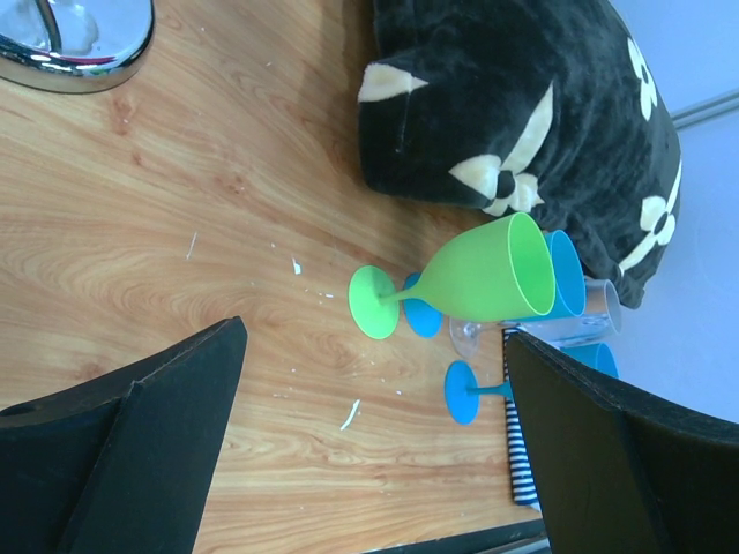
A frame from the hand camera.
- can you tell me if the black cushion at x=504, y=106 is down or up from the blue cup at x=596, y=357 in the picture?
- Up.
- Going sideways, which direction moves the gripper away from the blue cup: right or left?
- Left.
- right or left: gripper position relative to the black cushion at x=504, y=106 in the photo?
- Left.
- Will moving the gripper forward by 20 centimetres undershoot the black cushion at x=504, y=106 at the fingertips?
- Yep.
